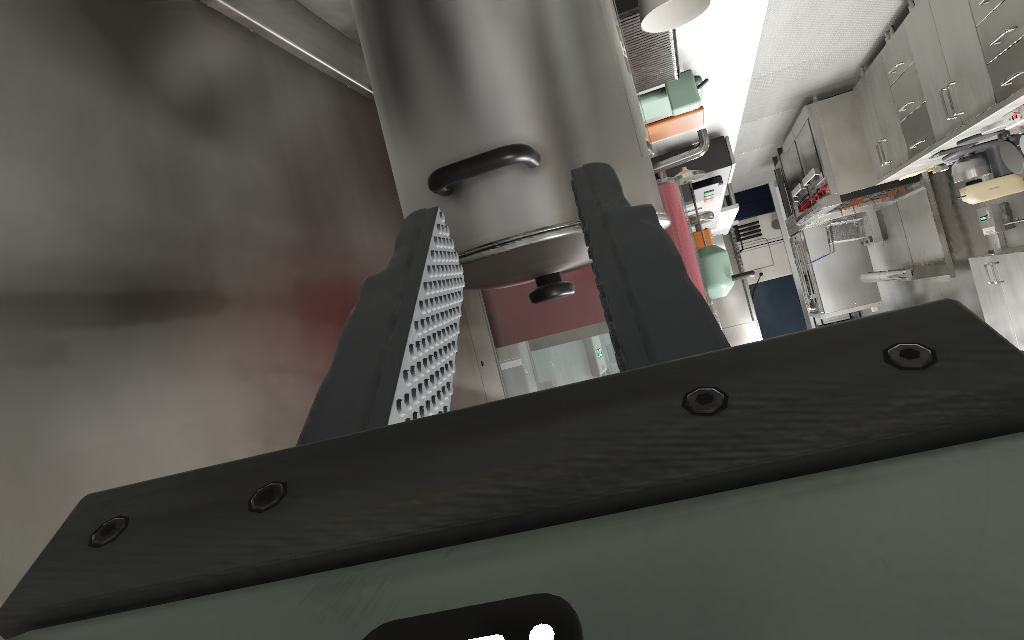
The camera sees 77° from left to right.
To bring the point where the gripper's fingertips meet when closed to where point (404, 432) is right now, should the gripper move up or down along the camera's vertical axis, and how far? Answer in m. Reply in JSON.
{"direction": "down", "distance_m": 0.040}

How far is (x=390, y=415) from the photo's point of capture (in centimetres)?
10.2

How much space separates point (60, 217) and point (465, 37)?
0.308 meters

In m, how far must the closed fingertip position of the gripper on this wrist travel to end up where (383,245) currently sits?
0.720

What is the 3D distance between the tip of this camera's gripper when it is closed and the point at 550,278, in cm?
39.7

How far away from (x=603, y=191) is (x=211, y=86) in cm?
58.7

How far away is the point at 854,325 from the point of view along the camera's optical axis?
72 mm

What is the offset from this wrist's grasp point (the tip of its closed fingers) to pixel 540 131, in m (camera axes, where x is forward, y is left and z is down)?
(0.297, -0.020, -0.114)

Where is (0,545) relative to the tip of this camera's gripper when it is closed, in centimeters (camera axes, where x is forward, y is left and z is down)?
(16.7, 27.8, 14.9)

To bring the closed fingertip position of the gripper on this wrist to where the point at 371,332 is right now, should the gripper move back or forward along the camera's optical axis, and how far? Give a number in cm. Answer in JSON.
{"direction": "back", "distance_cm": 5.9}

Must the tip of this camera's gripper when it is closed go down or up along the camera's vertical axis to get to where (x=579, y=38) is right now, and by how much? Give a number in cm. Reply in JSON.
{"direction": "up", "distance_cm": 19.2}

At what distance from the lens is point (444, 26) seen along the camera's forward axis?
0.489 metres

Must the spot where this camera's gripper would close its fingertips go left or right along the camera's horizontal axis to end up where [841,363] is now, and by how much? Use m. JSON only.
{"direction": "right", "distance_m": 0.034}

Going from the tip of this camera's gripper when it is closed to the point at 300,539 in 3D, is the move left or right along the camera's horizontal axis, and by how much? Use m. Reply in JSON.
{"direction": "left", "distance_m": 0.023}

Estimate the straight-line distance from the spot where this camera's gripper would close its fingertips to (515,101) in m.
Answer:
0.327

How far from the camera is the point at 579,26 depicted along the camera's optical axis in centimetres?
50.3

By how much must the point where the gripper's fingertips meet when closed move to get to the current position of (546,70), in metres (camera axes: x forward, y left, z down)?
(0.302, -0.025, -0.161)

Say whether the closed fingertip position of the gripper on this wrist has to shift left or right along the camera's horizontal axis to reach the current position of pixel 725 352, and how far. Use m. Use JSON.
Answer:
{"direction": "right", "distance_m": 0.024}

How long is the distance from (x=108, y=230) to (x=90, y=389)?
119 millimetres

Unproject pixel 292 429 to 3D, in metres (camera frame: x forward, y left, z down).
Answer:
(0.605, 0.205, 0.102)
